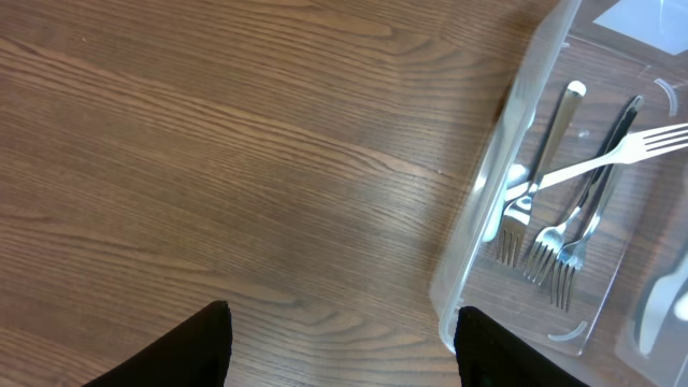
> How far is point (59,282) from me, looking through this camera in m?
About 0.352m
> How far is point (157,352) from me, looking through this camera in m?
About 0.065m
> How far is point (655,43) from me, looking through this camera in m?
About 0.313m
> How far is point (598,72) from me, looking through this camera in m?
About 0.338m
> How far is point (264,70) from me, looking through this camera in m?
About 0.347m
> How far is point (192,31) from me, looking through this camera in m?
About 0.350m
